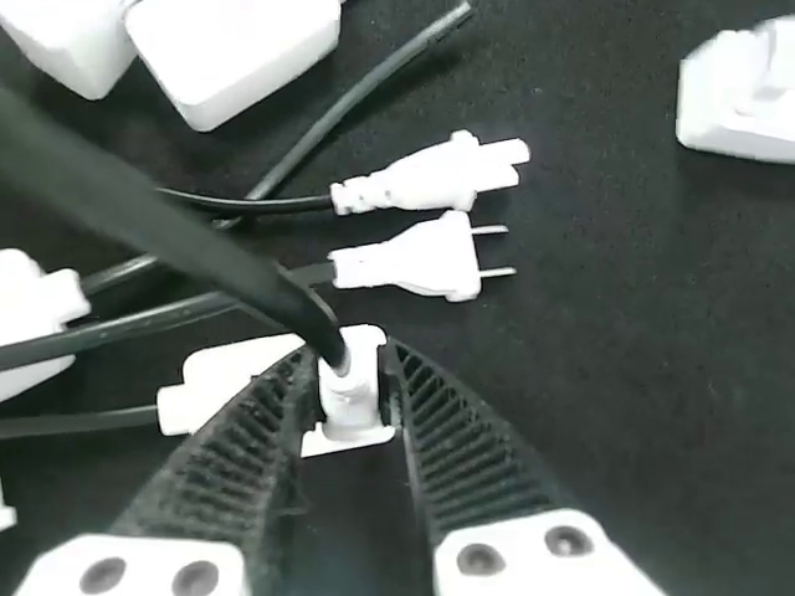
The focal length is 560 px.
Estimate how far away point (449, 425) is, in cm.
10.2
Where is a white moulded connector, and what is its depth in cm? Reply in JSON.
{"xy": [78, 42], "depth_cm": 12.8}
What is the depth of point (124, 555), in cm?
7.4
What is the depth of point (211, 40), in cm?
13.2
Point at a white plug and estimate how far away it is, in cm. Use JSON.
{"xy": [445, 174], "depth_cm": 14.4}
